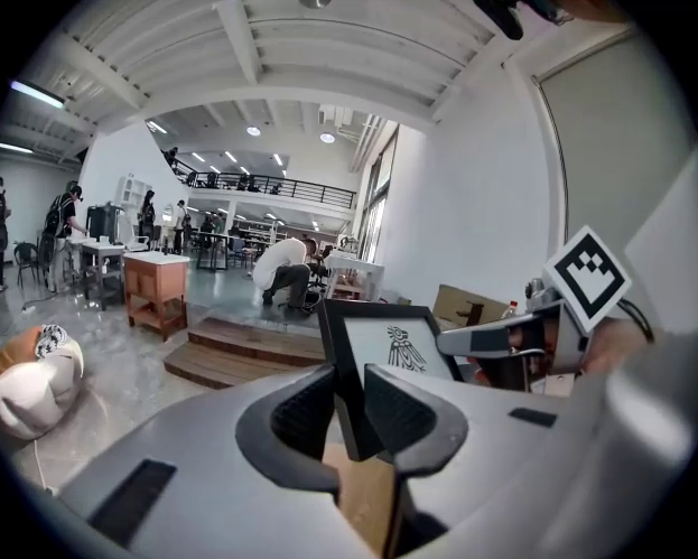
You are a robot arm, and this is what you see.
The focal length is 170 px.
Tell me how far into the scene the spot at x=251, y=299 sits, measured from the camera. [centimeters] 203.3 cm
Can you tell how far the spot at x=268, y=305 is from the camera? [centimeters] 198.2 cm
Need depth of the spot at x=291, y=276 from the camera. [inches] 70.9 in
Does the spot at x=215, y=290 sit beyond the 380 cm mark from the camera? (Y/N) N
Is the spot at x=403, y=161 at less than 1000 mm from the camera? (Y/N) N
